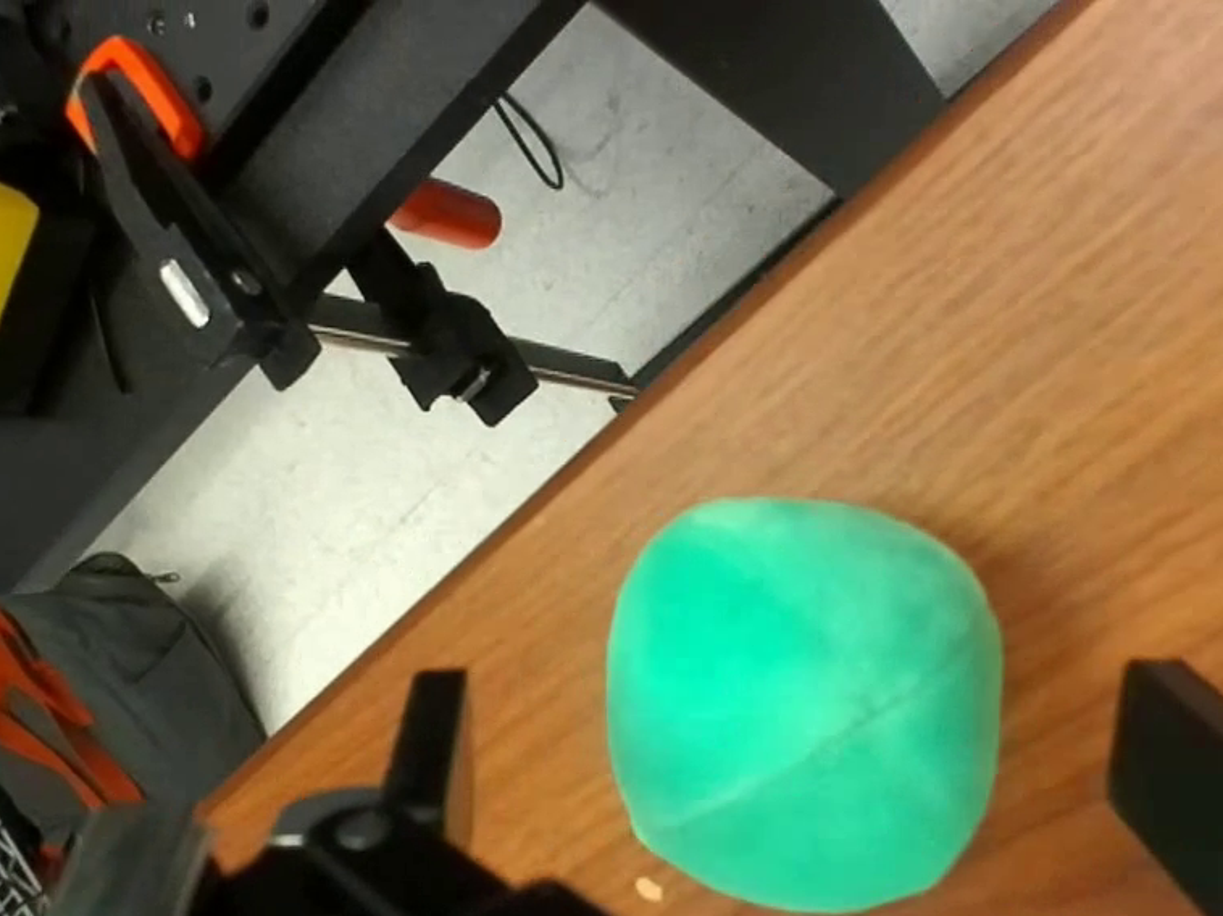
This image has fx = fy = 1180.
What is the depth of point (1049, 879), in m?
0.202
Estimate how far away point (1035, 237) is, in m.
0.193
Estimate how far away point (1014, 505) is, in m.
0.198
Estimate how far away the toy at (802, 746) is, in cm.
18.3
